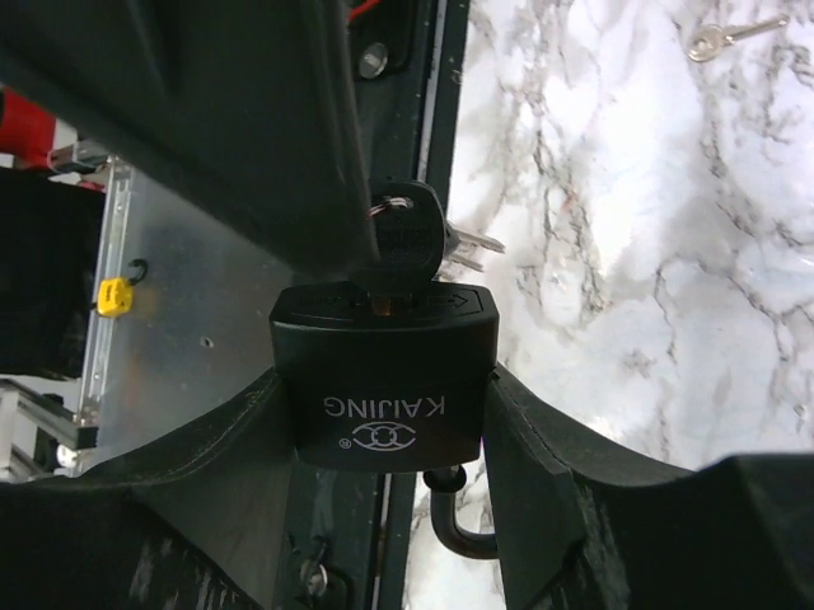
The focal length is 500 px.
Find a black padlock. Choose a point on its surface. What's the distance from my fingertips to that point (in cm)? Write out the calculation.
Where the fingertips would meet: at (389, 374), depth: about 14.9 cm
Black padlock: at (386, 388), depth: about 12.2 cm
Ahead = object depth - fingertip depth = 12.2 - 14.9 = -2.7 cm
Right of the fingertips: about 0.0 cm
Down from the fingertips: about 0.0 cm
Straight-line distance = sqrt(ahead^2 + right^2 + down^2) = sqrt((-2.7)^2 + 0.0^2 + 0.0^2) = 2.7 cm
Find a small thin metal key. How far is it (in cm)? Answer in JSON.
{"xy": [707, 43], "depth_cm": 27.1}
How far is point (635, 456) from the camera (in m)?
0.08
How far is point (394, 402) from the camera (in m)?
0.12
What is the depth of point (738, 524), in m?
0.04
